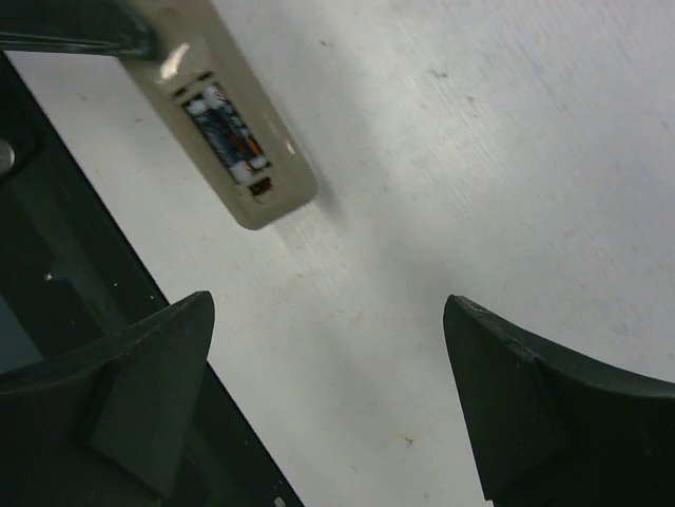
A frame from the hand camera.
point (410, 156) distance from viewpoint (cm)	28.3
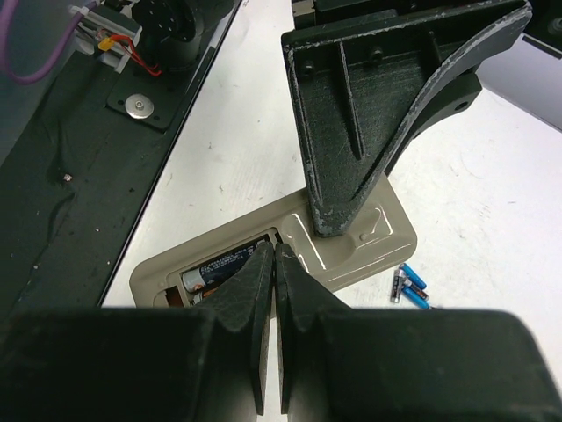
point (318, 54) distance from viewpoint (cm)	14.4
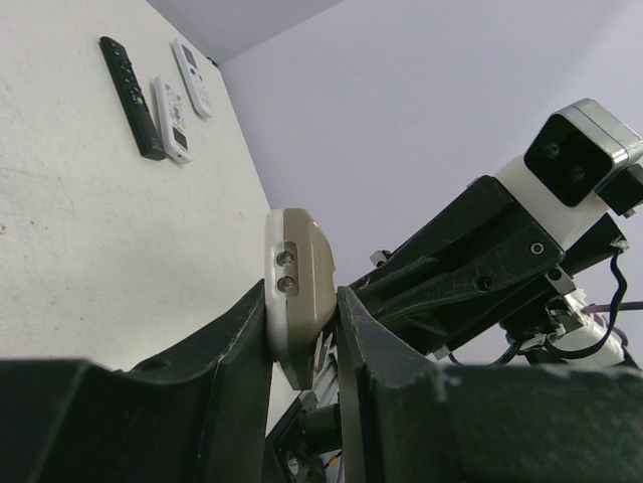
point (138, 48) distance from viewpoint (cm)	55.7
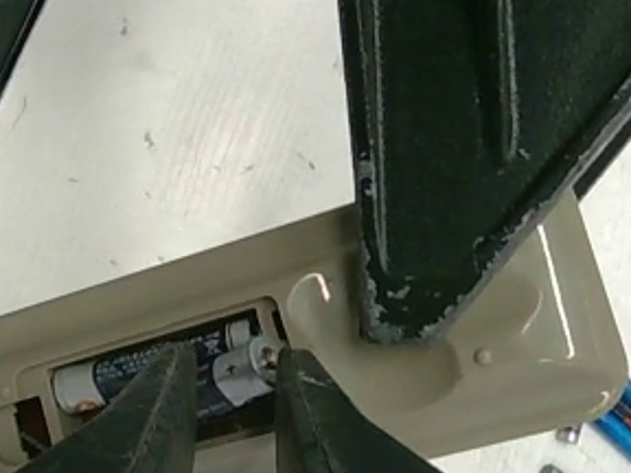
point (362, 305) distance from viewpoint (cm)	14.6
